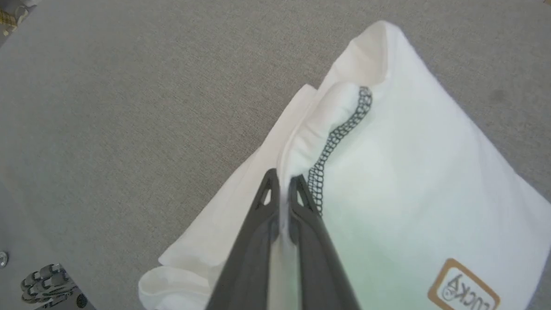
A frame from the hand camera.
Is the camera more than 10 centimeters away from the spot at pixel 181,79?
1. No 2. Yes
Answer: 2
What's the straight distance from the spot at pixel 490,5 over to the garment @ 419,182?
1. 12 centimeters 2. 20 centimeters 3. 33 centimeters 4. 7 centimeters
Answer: 2
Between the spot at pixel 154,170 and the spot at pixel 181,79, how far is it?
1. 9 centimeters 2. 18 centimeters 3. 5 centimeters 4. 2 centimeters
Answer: 1
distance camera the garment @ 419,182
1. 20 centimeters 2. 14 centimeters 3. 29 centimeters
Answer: 2
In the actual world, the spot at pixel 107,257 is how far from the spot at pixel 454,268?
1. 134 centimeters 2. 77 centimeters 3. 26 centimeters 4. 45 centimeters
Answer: 3
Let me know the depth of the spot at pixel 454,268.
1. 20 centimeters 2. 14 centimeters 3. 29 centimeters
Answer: 2
